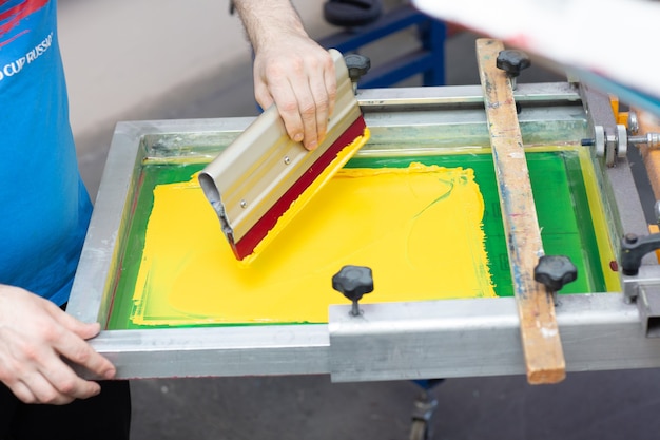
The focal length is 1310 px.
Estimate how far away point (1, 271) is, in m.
1.655
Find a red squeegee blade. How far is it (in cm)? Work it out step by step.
Position in the image: (295, 191)
Endpoints: (235, 254), (364, 119)
Size in pixels = √((364 - 235)² + (254 - 119)²) = 187 px
Physical size ≈ 23.0 cm
Depth = focal length × physical size / size in pixels = 1310 × 23.0 / 187 = 161.1 cm
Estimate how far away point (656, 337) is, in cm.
139.6
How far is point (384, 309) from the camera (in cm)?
143.2
